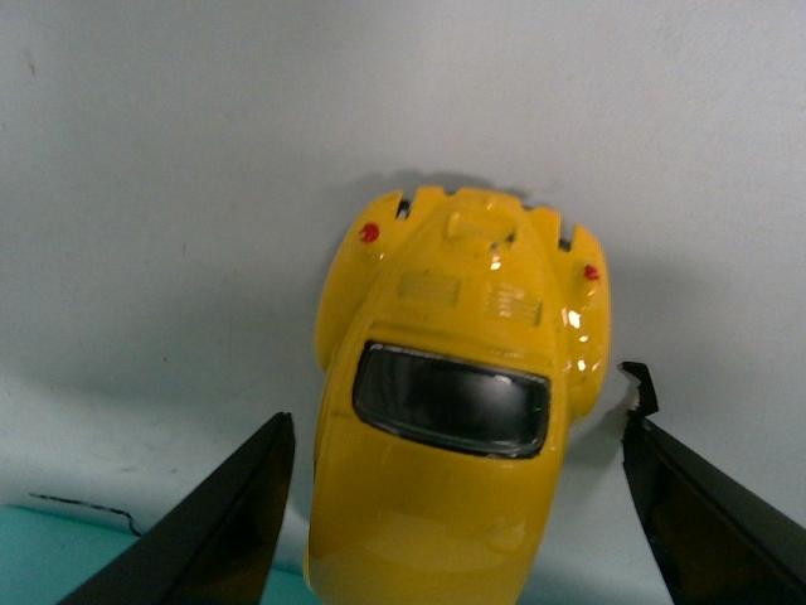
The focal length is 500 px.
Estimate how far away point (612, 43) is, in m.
0.075
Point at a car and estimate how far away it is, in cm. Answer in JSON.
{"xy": [459, 291], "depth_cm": 7.2}
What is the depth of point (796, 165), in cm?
7.9
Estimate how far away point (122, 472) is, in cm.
14.0
